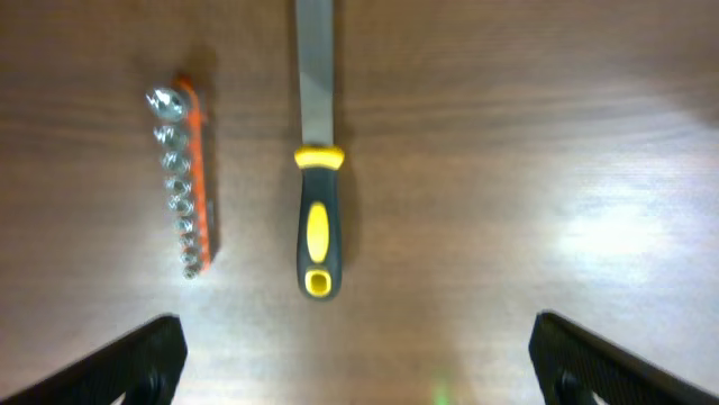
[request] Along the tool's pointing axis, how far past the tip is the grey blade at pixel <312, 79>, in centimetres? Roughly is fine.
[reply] approx. 12 centimetres
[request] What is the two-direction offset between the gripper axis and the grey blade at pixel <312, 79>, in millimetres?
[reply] left 23 millimetres / up 48 millimetres
